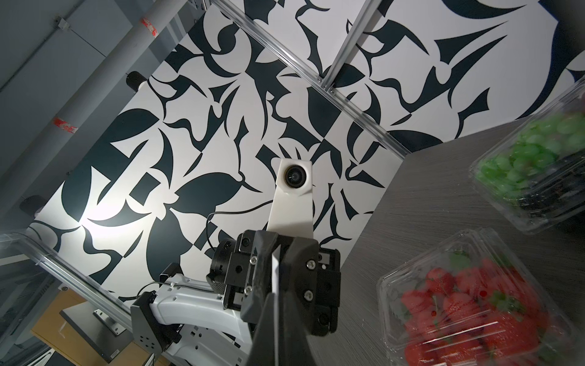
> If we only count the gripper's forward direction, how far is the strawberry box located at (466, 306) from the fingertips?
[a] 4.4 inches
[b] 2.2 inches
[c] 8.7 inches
[a] 4.4 inches
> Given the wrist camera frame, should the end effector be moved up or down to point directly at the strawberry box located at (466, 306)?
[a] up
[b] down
[b] down
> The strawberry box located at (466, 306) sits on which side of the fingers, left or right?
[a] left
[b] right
[b] right
